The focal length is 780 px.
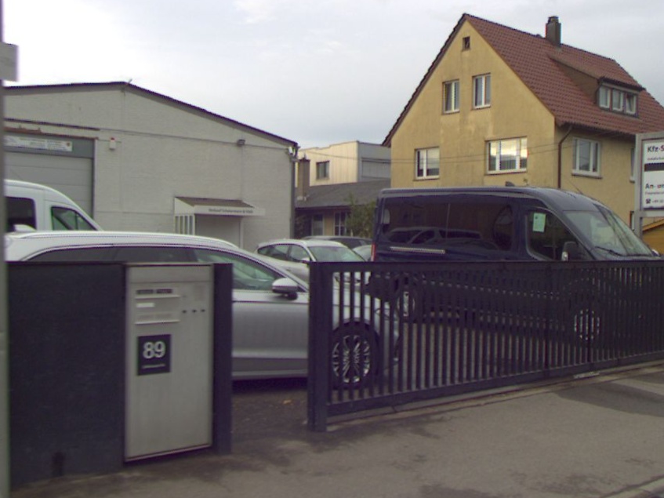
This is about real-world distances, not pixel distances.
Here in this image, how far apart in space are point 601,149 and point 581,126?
1.87m

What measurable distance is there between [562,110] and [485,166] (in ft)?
13.2

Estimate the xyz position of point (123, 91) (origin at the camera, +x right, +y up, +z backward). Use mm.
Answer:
(-7275, 5276, -26979)

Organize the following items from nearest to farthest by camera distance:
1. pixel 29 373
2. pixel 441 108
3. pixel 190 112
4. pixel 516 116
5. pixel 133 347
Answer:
1. pixel 29 373
2. pixel 133 347
3. pixel 190 112
4. pixel 516 116
5. pixel 441 108

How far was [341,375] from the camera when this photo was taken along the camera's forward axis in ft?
25.3

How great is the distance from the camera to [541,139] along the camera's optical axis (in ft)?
102

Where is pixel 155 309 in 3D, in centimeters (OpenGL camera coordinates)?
(-118, -39, -515)

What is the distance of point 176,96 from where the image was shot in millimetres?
28453

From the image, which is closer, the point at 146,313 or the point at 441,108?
the point at 146,313

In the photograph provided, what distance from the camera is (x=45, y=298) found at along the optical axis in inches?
181

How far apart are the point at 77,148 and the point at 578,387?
21.5 meters

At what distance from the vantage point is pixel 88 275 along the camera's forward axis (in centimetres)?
477

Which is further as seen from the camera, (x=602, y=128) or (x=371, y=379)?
(x=602, y=128)

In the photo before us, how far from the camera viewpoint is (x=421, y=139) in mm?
35851

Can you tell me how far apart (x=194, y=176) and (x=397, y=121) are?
11879 millimetres

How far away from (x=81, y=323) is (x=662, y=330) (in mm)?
7713

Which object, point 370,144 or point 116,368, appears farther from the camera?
point 370,144

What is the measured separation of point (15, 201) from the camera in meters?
13.7

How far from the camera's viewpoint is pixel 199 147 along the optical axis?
29.0 metres

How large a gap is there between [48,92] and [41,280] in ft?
74.2

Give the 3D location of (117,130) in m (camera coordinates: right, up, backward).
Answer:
(-7.45, 3.93, -26.85)

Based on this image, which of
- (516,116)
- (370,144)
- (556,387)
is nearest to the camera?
(556,387)

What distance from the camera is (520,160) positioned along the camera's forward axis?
3192 cm
